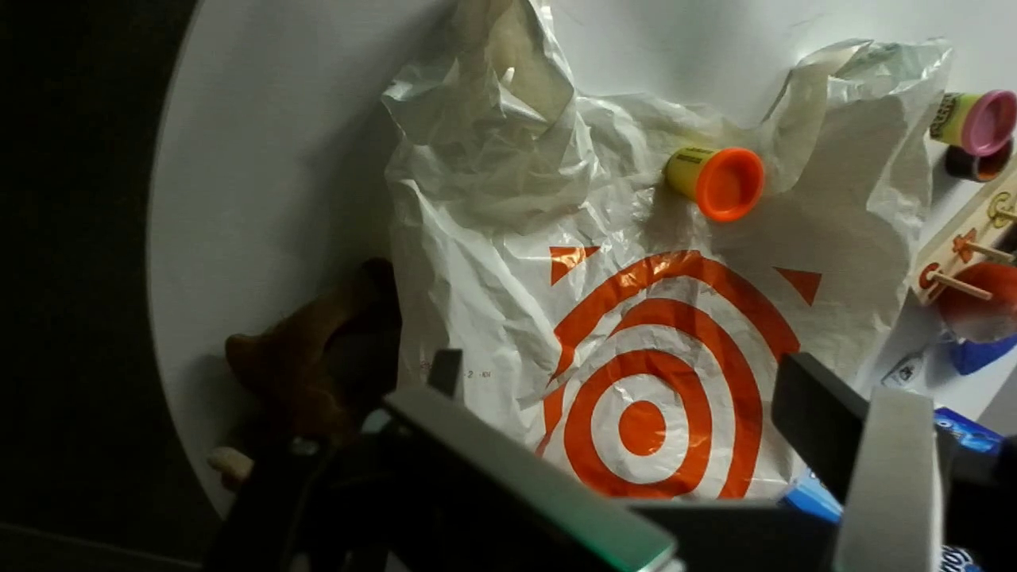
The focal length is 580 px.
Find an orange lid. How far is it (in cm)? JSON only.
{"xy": [731, 184], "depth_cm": 41.0}
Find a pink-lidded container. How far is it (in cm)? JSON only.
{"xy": [990, 122], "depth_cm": 47.6}
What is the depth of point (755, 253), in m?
0.477
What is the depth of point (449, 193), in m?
0.336
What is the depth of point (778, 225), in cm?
46.3
